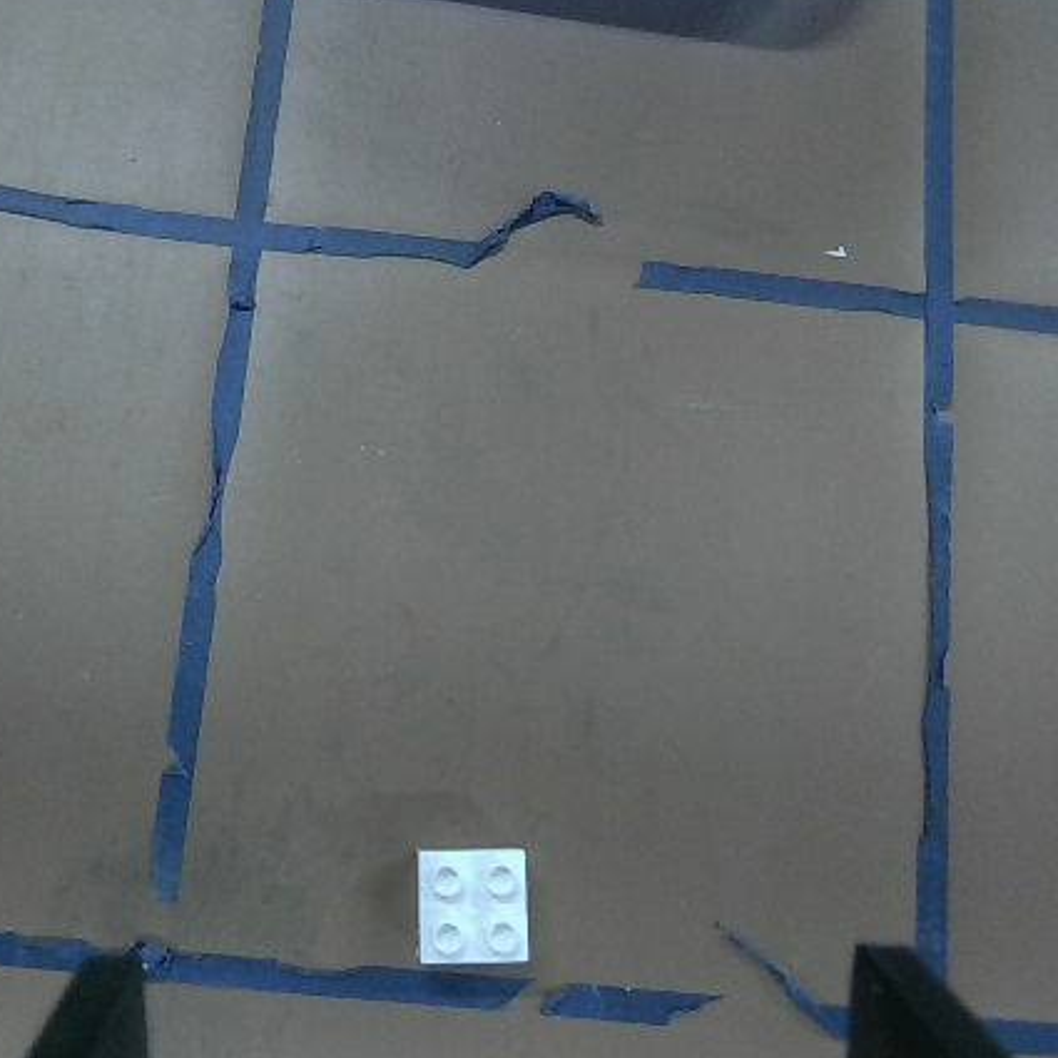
**Question:** how far away is the white blocks from the camera in this shot
A rough figure will do.
**Answer:** 0.34m.

**Question:** What does one of the white blocks measure across? A rough figure will do.
**Answer:** 0.03m.

